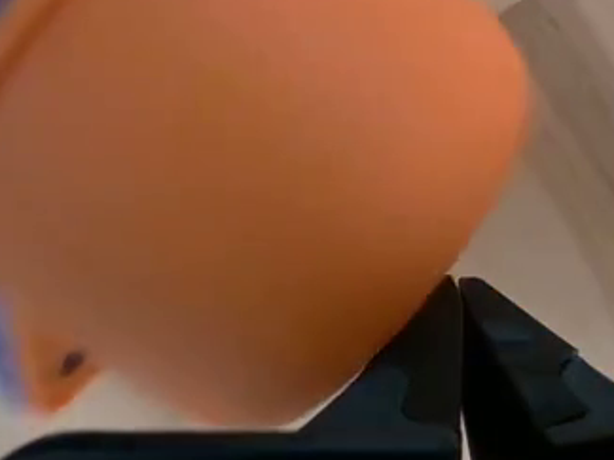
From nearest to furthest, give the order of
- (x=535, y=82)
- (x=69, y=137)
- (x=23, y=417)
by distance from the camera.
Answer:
(x=69, y=137) → (x=535, y=82) → (x=23, y=417)

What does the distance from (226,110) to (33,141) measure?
2.0cm

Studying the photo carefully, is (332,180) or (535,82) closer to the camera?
(332,180)

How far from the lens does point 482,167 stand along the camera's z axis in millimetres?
85

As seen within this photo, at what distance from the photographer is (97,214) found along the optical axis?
0.236 ft

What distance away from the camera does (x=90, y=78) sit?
0.067 m

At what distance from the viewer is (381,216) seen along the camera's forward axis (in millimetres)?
77

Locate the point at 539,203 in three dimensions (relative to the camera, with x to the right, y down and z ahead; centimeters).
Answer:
(4.9, -0.6, 12.6)

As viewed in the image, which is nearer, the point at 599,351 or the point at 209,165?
the point at 209,165

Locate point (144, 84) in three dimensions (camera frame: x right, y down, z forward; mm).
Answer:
(-17, -16, 68)

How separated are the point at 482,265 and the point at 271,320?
68 millimetres

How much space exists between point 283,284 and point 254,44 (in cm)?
2.9

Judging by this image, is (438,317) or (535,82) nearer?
(438,317)

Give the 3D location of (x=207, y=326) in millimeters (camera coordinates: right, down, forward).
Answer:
(-12, 12, 81)

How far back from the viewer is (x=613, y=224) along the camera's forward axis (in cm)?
11.9

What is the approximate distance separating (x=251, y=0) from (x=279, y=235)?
2.7cm

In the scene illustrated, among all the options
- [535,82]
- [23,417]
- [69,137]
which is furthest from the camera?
[23,417]

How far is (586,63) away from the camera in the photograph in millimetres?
117

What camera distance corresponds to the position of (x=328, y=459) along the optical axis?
3.6 cm

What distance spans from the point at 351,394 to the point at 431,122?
0.035m

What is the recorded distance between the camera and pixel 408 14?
0.077 meters

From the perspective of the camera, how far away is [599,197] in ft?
0.393
